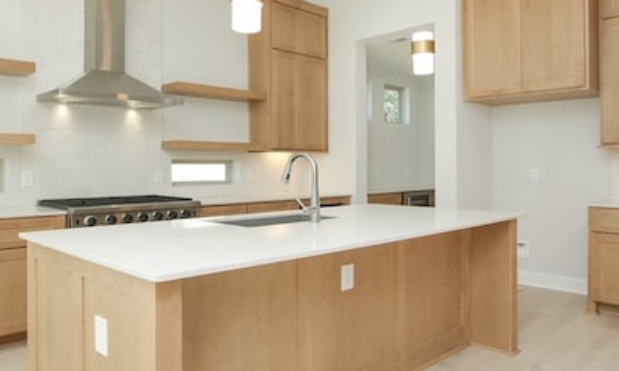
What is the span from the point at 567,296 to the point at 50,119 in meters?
4.49

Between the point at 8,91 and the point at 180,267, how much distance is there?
2970 mm

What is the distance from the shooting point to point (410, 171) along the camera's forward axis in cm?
814

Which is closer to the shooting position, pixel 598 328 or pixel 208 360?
pixel 208 360

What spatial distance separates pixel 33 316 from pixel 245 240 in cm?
99

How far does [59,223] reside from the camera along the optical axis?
3.37 meters

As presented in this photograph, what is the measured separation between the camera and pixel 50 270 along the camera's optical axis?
208cm

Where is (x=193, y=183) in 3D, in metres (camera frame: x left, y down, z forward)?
(1.09, -0.02, 4.88)

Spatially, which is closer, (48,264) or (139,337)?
(139,337)

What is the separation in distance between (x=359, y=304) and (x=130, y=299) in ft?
4.21

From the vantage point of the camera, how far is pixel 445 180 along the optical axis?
4.68m

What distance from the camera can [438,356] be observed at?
3.11m

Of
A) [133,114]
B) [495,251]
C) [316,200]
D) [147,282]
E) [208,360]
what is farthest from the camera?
[133,114]

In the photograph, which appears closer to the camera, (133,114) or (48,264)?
(48,264)

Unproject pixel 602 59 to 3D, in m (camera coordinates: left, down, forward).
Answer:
(-2.30, -0.99, 4.06)

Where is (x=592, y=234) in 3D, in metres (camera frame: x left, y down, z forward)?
(-2.18, 0.37, 4.06)

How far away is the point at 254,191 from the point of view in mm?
5336

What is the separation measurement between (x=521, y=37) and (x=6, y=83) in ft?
13.1

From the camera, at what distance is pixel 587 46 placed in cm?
393

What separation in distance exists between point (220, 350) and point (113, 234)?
658mm

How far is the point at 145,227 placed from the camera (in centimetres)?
243

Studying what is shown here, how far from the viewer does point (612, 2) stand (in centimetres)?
400

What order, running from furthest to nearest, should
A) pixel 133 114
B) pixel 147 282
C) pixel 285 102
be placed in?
pixel 285 102 → pixel 133 114 → pixel 147 282
